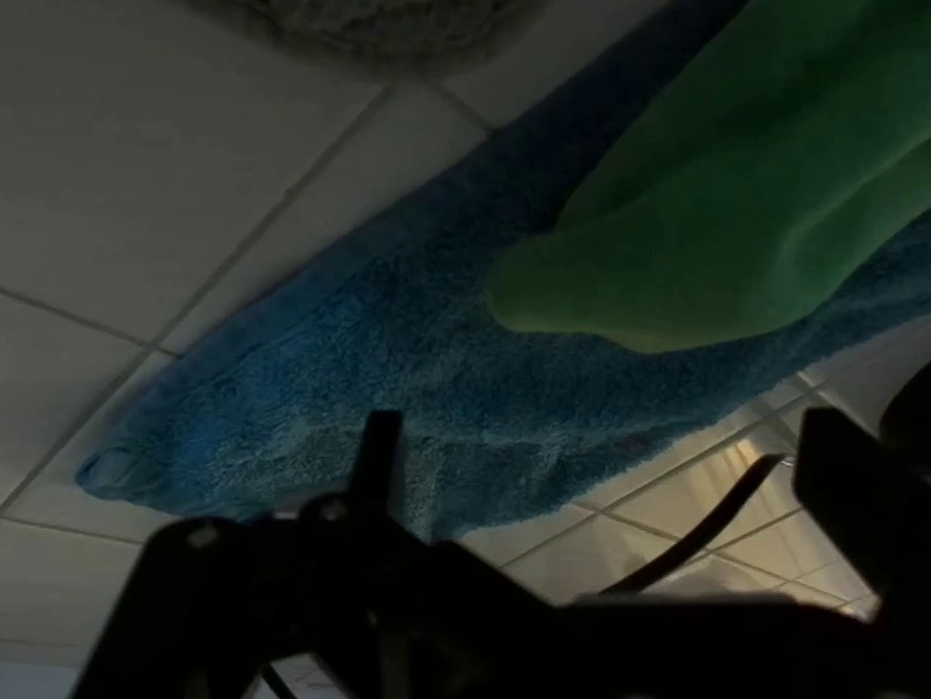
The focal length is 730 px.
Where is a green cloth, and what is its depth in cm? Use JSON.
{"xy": [806, 139], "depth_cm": 14.5}
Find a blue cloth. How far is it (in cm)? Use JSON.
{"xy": [539, 412], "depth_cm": 23.8}
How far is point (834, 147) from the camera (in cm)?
14.5
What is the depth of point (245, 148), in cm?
16.6
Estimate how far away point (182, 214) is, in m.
0.177
